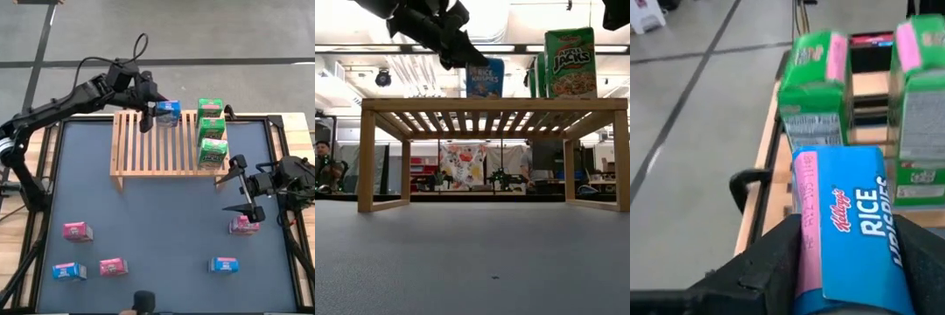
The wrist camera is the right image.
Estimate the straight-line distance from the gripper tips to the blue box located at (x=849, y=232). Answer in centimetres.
2.0 centimetres
